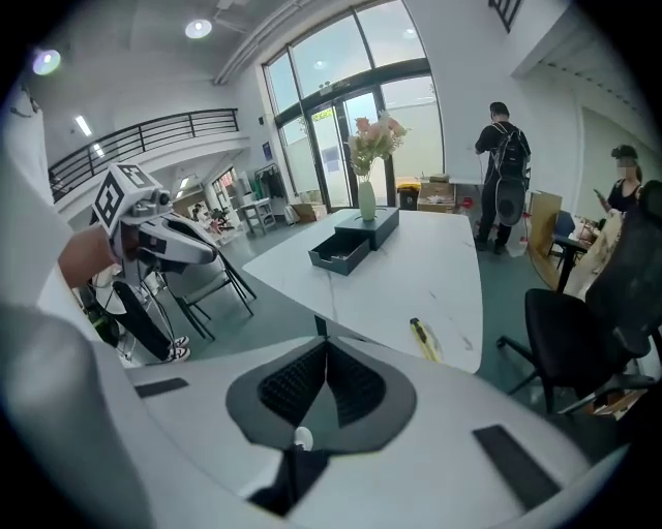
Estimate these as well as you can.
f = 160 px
<question>Which is further off, the spot at <219, 335> or the spot at <413, 158>? Answer in a sentence.</question>
<answer>That's the spot at <413, 158>.</answer>
<question>how far apart the spot at <413, 158> and the spot at <275, 288>
Tell me briefly.</question>
<answer>Straight line: 316 cm.</answer>
<question>i need the depth for the box at pixel <347, 249>
Tell me briefly.</question>
<answer>Around 52 cm.</answer>
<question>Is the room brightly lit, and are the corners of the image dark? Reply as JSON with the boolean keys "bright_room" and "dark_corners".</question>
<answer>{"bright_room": true, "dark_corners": true}</answer>
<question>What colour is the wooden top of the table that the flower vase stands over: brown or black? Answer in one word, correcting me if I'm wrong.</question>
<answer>White</answer>
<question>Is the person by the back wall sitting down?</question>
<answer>No, that person is standing.</answer>
